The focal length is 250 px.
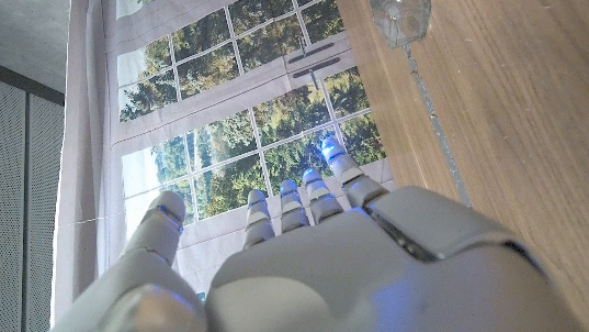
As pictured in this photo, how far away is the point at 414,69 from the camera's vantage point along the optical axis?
0.336m

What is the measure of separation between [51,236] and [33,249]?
0.263 ft

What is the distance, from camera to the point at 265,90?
26.35 inches

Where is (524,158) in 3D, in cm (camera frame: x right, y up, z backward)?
(17.7, 0.5, -19.7)

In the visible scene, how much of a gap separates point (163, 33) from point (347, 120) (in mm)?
648

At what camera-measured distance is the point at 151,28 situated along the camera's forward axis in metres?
0.802

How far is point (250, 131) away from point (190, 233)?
28.3 centimetres

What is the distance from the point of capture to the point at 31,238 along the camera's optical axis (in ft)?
3.621

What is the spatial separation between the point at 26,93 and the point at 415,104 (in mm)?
1860

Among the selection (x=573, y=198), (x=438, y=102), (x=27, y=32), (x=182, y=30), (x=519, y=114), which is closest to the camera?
(x=573, y=198)

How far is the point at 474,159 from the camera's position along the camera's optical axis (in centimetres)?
26.1

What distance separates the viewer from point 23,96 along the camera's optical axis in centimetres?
124.7

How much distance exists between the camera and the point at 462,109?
0.258m

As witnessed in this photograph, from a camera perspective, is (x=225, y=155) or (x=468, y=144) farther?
(x=225, y=155)

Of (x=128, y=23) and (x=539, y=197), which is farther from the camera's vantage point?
(x=128, y=23)

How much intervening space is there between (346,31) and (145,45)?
0.638 m

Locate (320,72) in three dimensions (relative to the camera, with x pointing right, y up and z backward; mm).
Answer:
(68, 227, -653)

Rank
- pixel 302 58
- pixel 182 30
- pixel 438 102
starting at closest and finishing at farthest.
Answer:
pixel 438 102 → pixel 302 58 → pixel 182 30

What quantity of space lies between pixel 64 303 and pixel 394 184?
2.760 ft

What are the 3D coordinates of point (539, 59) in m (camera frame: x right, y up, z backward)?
(0.158, 0.063, -0.166)

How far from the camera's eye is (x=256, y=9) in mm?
734

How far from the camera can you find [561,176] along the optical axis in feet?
0.564

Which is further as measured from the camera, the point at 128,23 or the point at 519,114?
the point at 128,23
